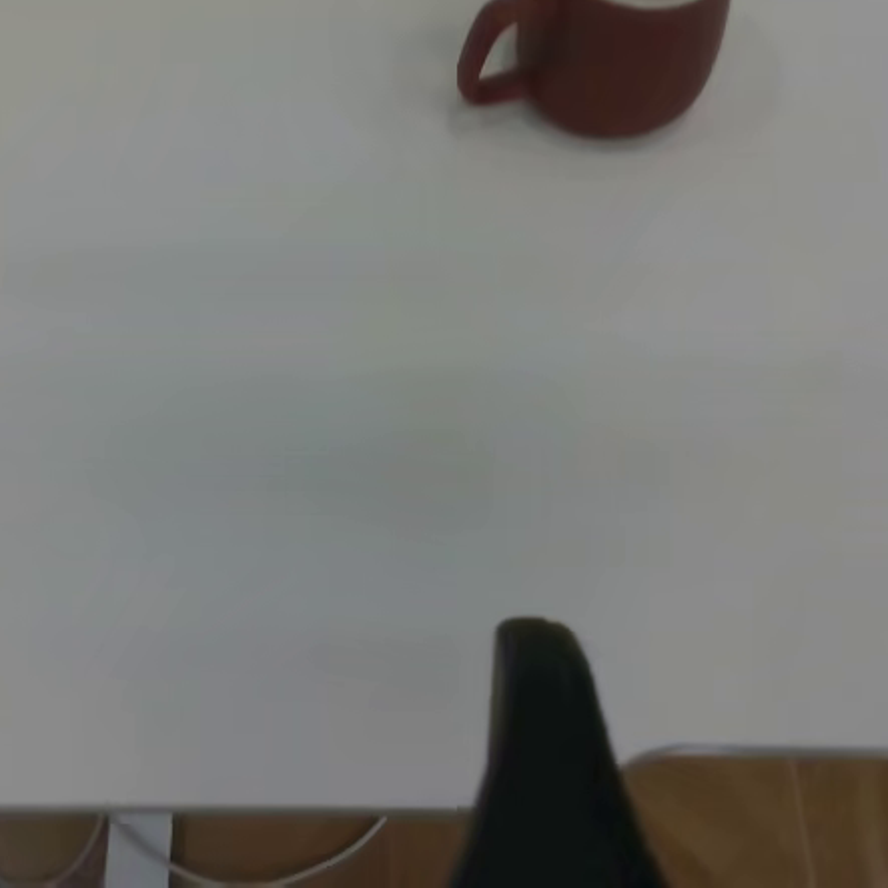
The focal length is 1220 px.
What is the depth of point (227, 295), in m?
0.549
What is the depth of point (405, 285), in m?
0.550
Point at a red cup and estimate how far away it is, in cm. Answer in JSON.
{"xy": [620, 11], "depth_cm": 50.5}
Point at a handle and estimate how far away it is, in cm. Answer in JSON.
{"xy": [504, 11], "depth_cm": 52.6}
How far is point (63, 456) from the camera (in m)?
0.519
